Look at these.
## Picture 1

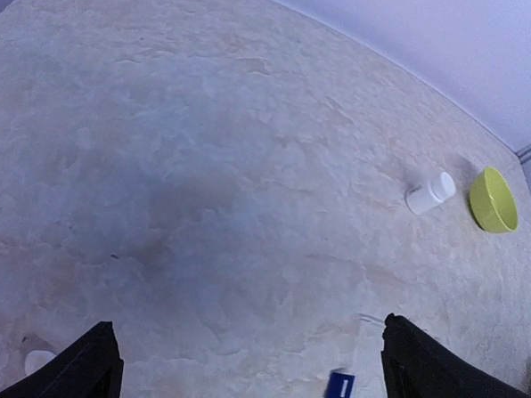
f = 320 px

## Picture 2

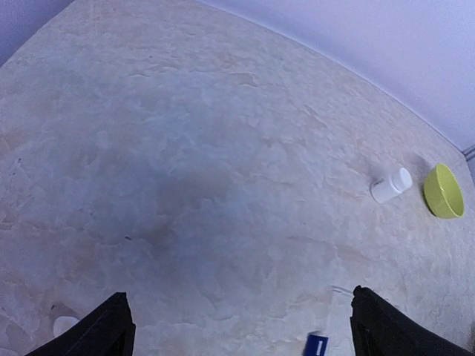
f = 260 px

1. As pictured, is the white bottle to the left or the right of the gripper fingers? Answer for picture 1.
right
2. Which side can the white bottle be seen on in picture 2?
right
